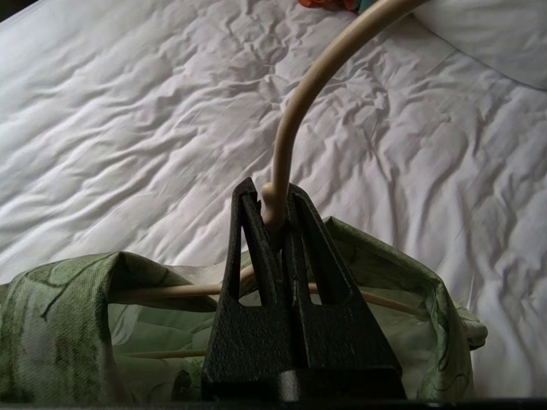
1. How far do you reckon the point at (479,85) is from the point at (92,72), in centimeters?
71.6
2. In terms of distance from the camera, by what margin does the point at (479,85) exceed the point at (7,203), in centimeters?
17.2
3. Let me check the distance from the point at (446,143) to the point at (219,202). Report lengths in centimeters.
40.1
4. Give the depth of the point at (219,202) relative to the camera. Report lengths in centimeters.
57.1
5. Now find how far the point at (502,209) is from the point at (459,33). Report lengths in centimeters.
34.2
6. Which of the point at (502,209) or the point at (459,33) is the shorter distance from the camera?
point at (502,209)
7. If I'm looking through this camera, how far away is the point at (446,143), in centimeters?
65.1
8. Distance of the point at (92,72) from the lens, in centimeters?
64.4
